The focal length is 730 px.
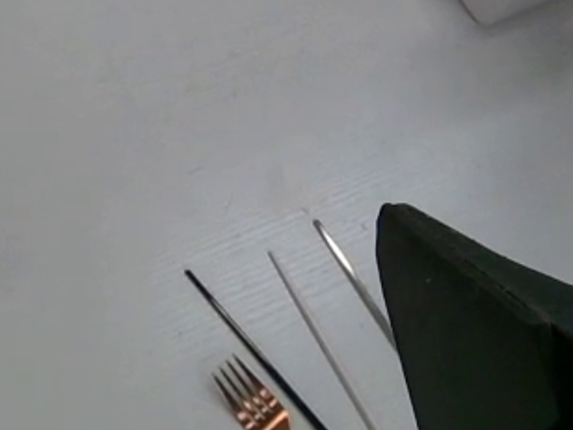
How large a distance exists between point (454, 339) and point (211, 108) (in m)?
0.44

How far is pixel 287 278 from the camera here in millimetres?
502

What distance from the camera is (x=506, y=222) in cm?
54.3

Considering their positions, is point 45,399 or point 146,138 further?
point 146,138

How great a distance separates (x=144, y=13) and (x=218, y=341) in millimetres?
256

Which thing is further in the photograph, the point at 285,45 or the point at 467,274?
the point at 285,45

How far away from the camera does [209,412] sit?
466mm

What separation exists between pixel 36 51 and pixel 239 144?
170 millimetres

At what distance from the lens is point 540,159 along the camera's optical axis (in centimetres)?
56.4

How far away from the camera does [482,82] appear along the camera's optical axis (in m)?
0.58

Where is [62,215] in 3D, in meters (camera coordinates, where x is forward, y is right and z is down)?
(0.488, -0.154, 0.000)

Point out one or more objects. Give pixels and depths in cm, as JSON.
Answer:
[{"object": "chopsticks", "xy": [304, 408], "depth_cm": 47.5}, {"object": "copper fork", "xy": [263, 412], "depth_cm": 46.8}]

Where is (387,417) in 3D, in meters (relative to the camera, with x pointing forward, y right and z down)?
(0.485, 0.062, 0.126)

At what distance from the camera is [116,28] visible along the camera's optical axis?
54.1cm

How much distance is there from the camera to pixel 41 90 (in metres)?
0.52

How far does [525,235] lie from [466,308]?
1.490 ft

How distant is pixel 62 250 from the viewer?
481mm
